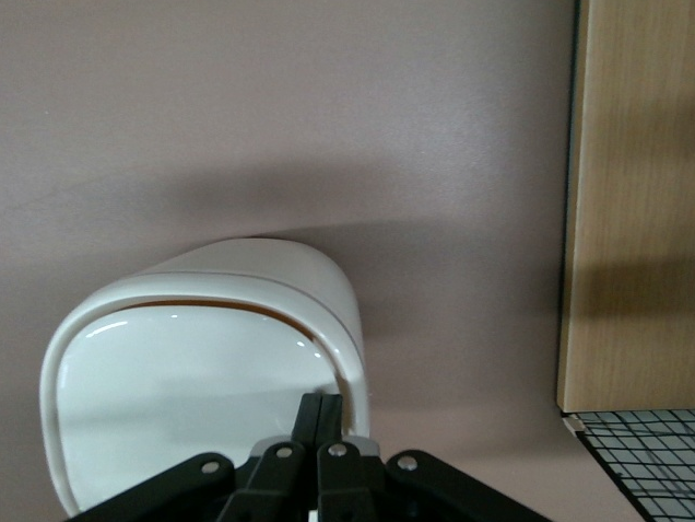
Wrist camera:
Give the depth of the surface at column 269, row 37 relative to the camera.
26 centimeters
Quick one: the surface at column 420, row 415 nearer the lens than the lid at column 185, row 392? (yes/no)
no
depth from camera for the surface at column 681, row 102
24 centimeters
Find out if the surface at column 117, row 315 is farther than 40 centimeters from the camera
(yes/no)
no
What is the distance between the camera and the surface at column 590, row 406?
29 centimeters
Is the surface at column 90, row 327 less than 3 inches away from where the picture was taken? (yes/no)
no
